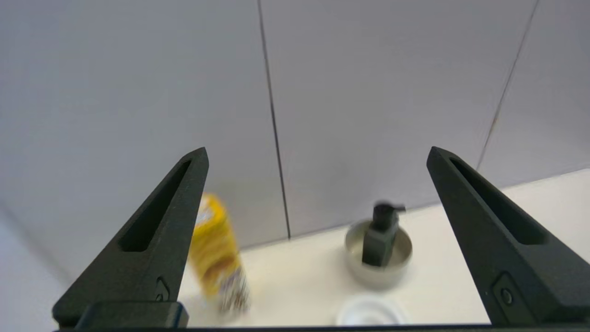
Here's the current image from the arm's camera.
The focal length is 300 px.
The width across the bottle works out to 0.05 m.
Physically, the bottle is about 0.11 m in length.
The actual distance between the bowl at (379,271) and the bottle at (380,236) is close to 0.07 m.
